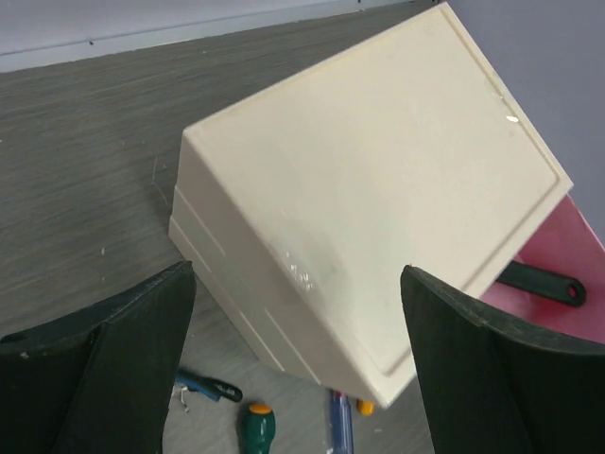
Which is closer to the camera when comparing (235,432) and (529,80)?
(235,432)

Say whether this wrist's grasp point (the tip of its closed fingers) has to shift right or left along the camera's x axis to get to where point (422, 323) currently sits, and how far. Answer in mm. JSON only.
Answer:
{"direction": "right", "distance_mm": 42}

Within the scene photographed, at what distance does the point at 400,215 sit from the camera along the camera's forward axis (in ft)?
0.705

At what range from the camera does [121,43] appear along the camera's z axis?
43.0 cm

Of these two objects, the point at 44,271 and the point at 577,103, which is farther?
the point at 577,103

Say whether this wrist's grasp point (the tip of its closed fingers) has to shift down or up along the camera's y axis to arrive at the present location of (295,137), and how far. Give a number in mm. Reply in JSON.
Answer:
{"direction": "up", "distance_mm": 67}

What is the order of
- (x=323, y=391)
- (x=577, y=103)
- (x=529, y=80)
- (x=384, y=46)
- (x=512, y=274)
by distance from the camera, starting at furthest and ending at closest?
1. (x=529, y=80)
2. (x=577, y=103)
3. (x=323, y=391)
4. (x=512, y=274)
5. (x=384, y=46)

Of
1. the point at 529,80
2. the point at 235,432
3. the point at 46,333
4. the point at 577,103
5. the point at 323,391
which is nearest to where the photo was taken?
the point at 46,333

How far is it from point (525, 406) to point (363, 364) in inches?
4.82

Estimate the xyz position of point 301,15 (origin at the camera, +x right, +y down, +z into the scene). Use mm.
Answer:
(-3, -310, 536)

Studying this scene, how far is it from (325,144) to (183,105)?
0.290 meters

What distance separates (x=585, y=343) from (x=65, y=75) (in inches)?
19.11

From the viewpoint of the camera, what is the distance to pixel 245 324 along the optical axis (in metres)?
0.341

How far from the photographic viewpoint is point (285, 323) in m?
0.235

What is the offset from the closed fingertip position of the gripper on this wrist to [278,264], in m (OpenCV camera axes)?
(-0.010, 0.001, 0.039)

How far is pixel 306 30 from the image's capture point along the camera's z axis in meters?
0.527

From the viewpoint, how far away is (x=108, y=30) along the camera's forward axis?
427 millimetres

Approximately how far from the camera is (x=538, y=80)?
0.618m

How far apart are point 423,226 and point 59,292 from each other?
333mm

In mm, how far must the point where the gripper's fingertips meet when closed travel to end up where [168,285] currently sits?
51

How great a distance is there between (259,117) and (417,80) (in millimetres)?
119

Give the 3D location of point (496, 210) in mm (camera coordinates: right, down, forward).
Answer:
(128, -12, 244)

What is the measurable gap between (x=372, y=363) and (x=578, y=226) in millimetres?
220

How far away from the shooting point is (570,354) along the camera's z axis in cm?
5.9

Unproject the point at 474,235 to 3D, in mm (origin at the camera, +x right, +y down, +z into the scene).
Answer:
(107, 4, 231)

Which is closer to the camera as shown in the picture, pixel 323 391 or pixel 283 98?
pixel 283 98

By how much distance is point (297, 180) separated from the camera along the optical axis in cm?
19.6
